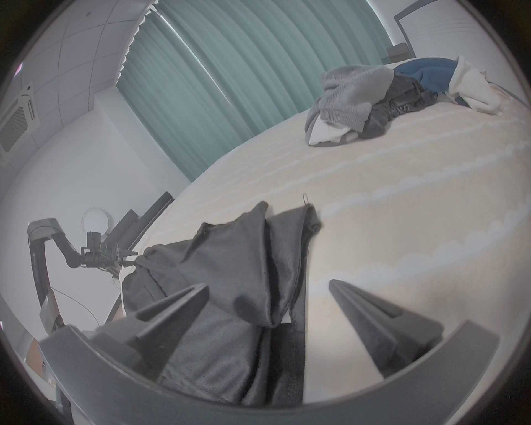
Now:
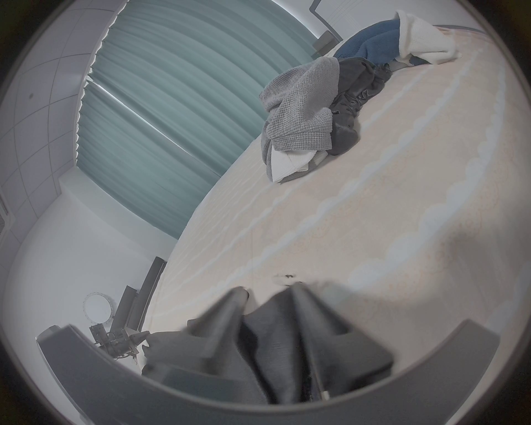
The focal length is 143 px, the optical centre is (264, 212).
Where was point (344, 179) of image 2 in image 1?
[362, 153]
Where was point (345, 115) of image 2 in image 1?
[381, 113]
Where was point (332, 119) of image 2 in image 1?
[370, 112]
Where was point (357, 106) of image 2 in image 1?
[396, 113]
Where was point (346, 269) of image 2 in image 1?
[344, 195]
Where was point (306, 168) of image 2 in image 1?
[338, 140]
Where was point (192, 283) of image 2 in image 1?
[207, 206]
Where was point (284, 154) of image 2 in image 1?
[326, 124]
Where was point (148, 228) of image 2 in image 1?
[167, 163]
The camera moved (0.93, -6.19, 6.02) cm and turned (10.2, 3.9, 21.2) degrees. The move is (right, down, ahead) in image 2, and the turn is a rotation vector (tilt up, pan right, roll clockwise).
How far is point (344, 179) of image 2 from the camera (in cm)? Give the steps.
In image 1: (362, 153)
Lens distortion: too large to triangulate
Depth by eye ≈ 14.2 cm
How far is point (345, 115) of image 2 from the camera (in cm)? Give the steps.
In image 1: (381, 113)
Lens distortion: too large to triangulate
Depth by eye ≈ 15.2 cm
